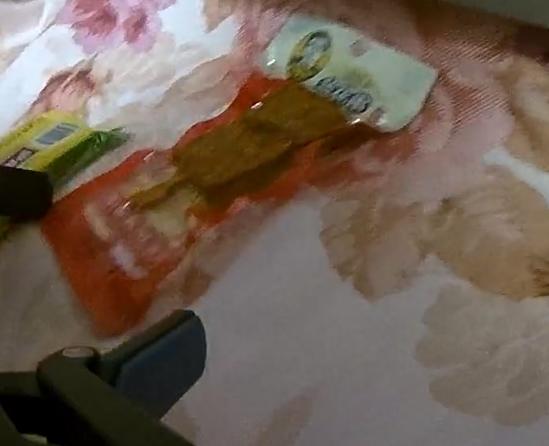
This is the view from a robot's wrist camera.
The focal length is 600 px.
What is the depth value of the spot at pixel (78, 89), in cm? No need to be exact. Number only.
30
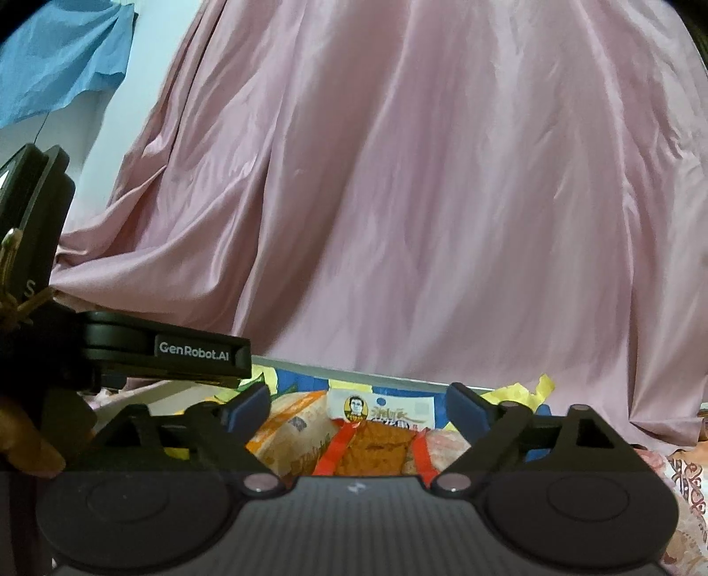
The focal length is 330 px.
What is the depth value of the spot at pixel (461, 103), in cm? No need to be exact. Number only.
37
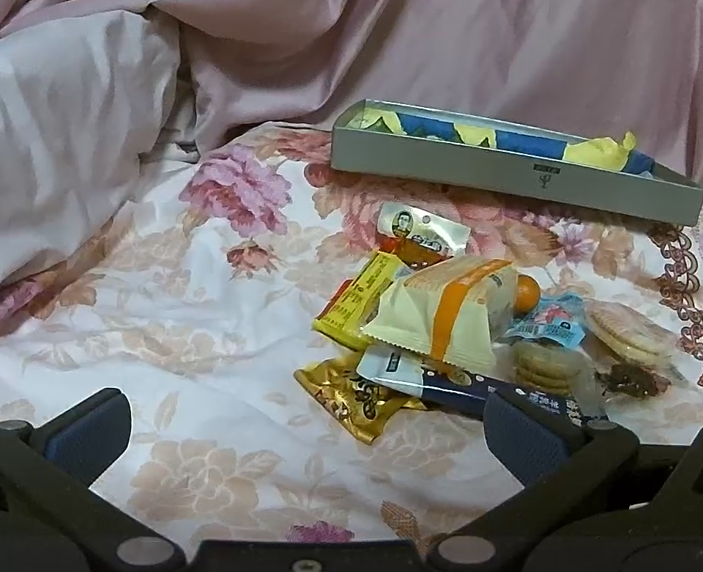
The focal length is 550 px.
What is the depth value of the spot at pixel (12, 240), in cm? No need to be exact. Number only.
31
